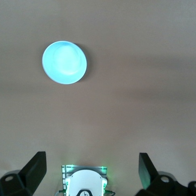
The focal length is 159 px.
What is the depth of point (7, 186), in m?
0.098
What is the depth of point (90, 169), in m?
0.691
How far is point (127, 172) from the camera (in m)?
0.709
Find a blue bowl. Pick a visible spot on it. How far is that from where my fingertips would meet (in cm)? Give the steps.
Where the fingertips would meet: at (94, 156), depth ≈ 16.4 cm
Blue bowl: at (64, 61), depth ≈ 47.7 cm
Ahead = object depth - fingertip depth = 47.7 - 16.4 = 31.3 cm
Right of the fingertips ≈ -10.9 cm
Down from the fingertips ≈ -17.1 cm
Straight-line distance = √(ahead² + right² + down²) = √(31.3² + (-10.9)² + (-17.1)²) = 37.3 cm
